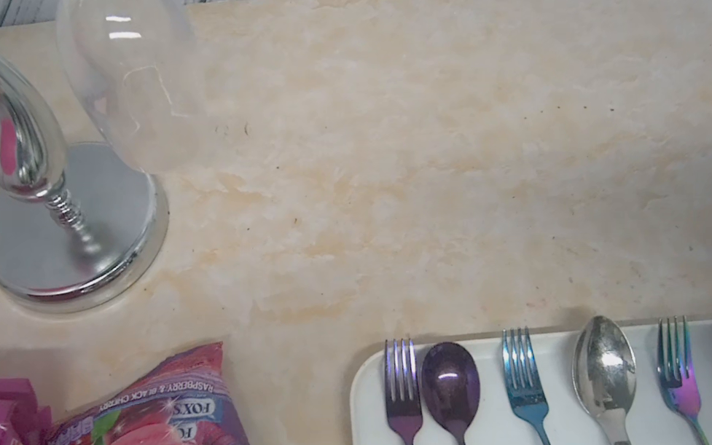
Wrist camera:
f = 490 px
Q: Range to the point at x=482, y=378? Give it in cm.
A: Estimated at 33.6 centimeters.
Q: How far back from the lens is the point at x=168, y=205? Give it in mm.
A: Roughly 403 millimeters from the viewpoint.
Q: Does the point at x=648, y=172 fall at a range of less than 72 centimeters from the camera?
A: yep
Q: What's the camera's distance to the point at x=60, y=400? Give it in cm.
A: It's about 31.5 centimeters away.
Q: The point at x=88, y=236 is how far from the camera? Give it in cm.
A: It's 36.1 centimeters away.
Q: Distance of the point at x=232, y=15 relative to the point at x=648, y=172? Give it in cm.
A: ~41.8 centimeters
